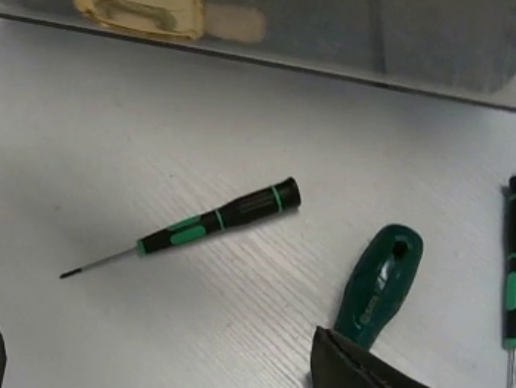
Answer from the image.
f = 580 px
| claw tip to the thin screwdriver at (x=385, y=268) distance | 19.2 centimetres |
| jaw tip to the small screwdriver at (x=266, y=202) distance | 19.9 centimetres |
